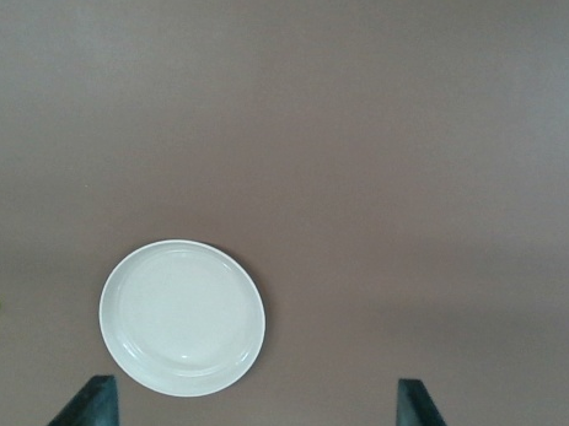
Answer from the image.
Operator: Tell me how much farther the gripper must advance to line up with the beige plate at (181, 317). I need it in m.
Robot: Approx. 0.413 m.
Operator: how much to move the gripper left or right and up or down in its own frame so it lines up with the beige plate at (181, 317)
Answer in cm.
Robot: Left by 12.3 cm and down by 11.3 cm.
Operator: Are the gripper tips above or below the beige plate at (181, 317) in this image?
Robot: Below.
